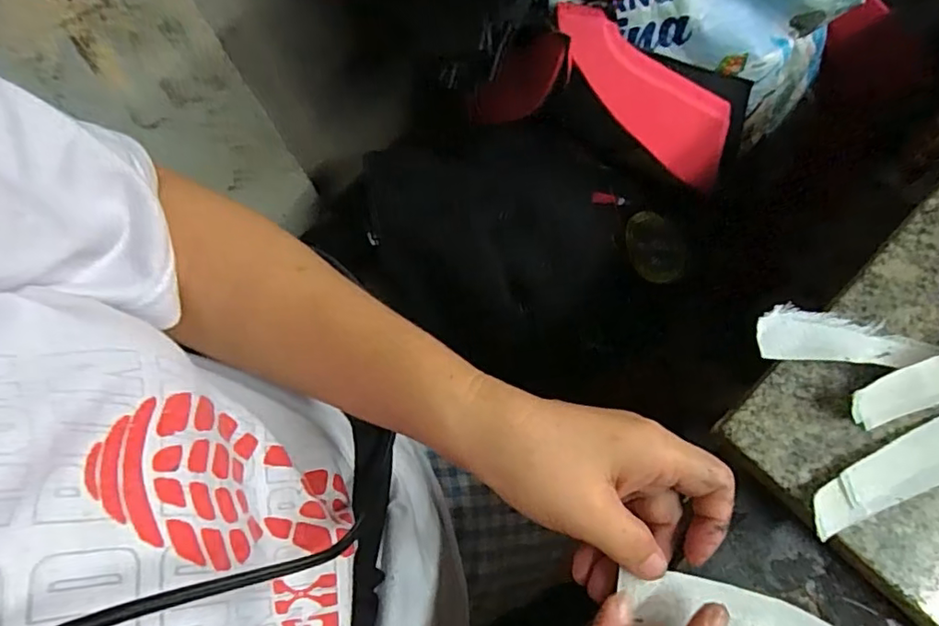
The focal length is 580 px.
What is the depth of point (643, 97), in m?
0.46
